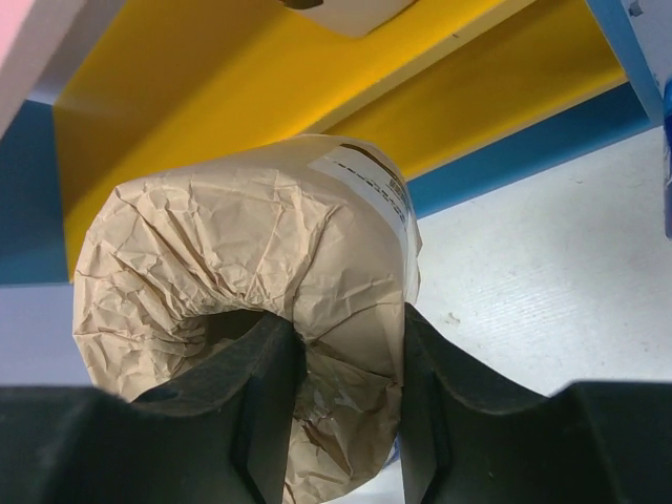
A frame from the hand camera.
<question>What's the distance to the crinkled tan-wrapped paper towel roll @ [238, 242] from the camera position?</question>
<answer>11.4 centimetres</answer>
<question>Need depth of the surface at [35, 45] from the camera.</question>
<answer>15.4 centimetres</answer>
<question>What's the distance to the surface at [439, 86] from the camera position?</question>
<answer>33.8 centimetres</answer>
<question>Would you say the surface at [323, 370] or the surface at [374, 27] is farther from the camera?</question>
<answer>the surface at [374, 27]</answer>
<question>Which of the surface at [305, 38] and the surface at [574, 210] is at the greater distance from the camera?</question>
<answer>the surface at [574, 210]</answer>
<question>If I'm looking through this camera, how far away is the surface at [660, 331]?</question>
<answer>35.9 centimetres</answer>
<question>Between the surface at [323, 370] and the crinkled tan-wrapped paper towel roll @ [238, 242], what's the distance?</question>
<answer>4.0 centimetres</answer>
